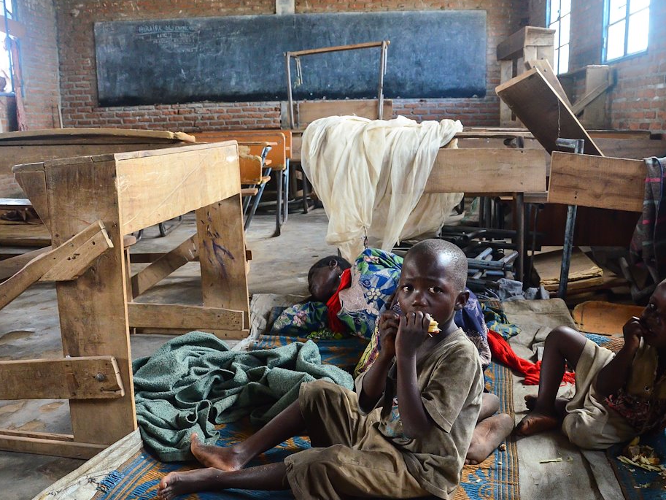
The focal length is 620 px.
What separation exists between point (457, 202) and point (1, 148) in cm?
255

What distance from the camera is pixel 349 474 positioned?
1568 millimetres

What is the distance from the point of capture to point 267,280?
4478mm

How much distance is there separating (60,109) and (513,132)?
8375mm

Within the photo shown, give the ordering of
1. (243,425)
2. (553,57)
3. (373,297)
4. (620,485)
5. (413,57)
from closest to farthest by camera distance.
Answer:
(620,485) → (243,425) → (373,297) → (553,57) → (413,57)

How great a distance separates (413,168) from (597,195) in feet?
3.30

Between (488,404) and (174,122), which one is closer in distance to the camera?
(488,404)

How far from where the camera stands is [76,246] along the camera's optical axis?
1791 millimetres

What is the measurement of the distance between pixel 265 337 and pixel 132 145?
111 cm

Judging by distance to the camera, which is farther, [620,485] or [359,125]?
[359,125]

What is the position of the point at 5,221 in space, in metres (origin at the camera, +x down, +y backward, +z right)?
(-0.31, -6.84, -3.58)

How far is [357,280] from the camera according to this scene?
302 centimetres

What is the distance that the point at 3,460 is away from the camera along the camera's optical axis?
202 cm

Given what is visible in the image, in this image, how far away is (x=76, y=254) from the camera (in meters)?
1.79

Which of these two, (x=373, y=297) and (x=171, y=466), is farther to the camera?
(x=373, y=297)

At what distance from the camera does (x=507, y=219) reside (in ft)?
18.4

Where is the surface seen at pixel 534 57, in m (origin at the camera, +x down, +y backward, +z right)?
(-2.33, -7.55, 2.44)

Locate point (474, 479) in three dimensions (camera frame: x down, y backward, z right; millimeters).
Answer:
(667, -1783, 411)

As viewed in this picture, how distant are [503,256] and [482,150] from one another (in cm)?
106

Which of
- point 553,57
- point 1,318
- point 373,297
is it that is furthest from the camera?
point 553,57

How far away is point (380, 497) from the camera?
1.61m

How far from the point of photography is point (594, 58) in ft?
22.2

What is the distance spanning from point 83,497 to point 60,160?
95cm
